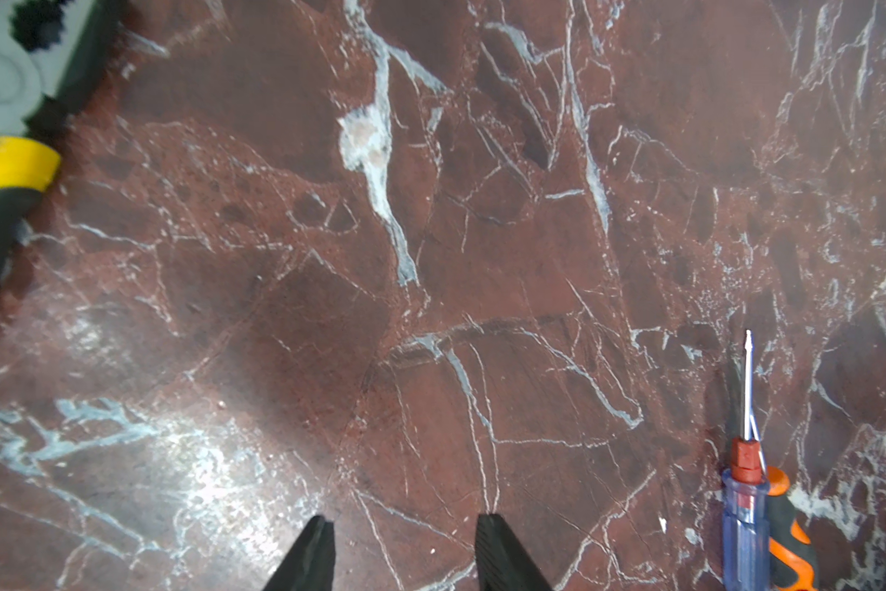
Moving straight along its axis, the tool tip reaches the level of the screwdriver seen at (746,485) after 8.2 centimeters.
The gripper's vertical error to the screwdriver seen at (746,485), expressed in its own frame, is 8.1 centimeters down.
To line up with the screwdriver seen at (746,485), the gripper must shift right.
